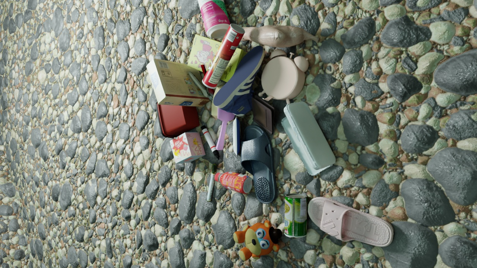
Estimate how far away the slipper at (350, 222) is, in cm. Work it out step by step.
Opposite edges: (307, 209), (392, 241)
True span parallel to the image plane ≈ 24.7 cm
Apparent span = √((392 - 307)² + (241 - 209)²) = 91 px
Focal length ≈ 340 px
Distance from the camera = focal length × true span / apparent span = 340 × 24.7 / 91 = 92.3 cm
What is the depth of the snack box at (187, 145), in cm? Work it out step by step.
Opposite edges: (172, 152), (202, 143)
True span parallel to the image plane ≈ 11.9 cm
Apparent span = √((202 - 172)² + (152 - 143)²) = 31 px
Distance from the camera = focal length × true span / apparent span = 340 × 11.9 / 31 = 130.5 cm
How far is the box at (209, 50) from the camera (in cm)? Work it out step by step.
Opposite edges: (191, 46), (237, 66)
True span parallel to the image plane ≈ 17.4 cm
Apparent span = √((237 - 191)² + (66 - 46)²) = 50 px
Distance from the camera = focal length × true span / apparent span = 340 × 17.4 / 50 = 118.3 cm
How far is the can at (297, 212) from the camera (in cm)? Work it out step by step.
Opposite edges: (295, 193), (295, 237)
True span parallel to the image plane ≈ 13.2 cm
Apparent span = 237 - 193 = 44 px
Distance from the camera = focal length × true span / apparent span = 340 × 13.2 / 44 = 102.0 cm
